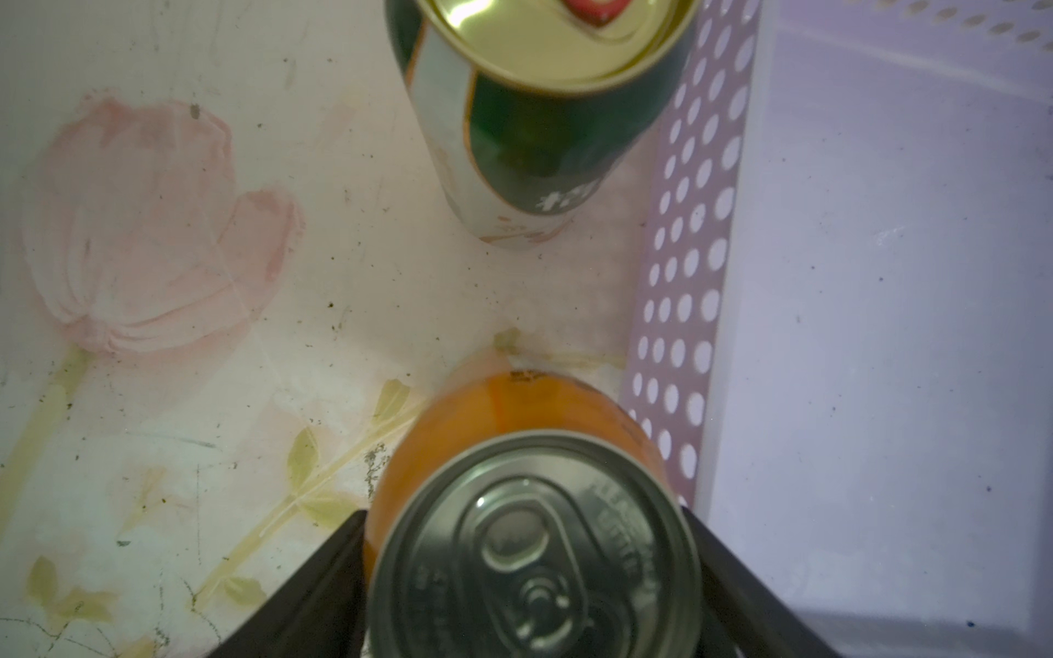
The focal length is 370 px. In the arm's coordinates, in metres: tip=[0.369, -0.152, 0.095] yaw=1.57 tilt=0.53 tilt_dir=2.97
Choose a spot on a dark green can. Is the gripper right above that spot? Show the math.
Dark green can: pixel (530, 131)
Spot straight below the gripper: (520, 529)
Gap right in the image ≈ -0.001 m
Gap up in the image ≈ 0.082 m
Image right, in the arm's axes = (cos(yaw), sin(yaw)) = (cos(1.57), sin(1.57)) = (0.001, 1.000)
Image up, in the arm's axes = (-sin(yaw), cos(yaw)) = (-1.000, 0.001)
Move = gap right × image right + gap up × image up = -0.001 × (0.001, 1.000) + 0.082 × (-1.000, 0.001) = (-0.082, -0.001) m
Goal = tip + move = (0.369, -0.152) + (-0.082, -0.001) = (0.287, -0.153) m
Distance to move = √((-0.082)² + (-0.001)²) = 0.082 m
Lined up (within 0.02 m)? 0.082 ≥ 0.02, so no
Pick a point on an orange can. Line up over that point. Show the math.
Orange can: pixel (530, 529)
Spot straight below the gripper: (520, 529)
Gap right in the image ≈ -0.001 m
Gap up in the image ≈ 0.015 m
Image right, in the arm's axes = (cos(yaw), sin(yaw)) = (cos(1.57), sin(1.57)) = (0.001, 1.000)
Image up, in the arm's axes = (-sin(yaw), cos(yaw)) = (-1.000, 0.001)
Move = gap right × image right + gap up × image up = -0.001 × (0.001, 1.000) + 0.015 × (-1.000, 0.001) = (-0.015, -0.001) m
Goal = tip + move = (0.369, -0.152) + (-0.015, -0.001) = (0.354, -0.153) m
Distance to move = √((-0.015)² + (-0.001)²) = 0.015 m
Lined up before the move (within 0.02 m)? 0.015 < 0.02, so yes
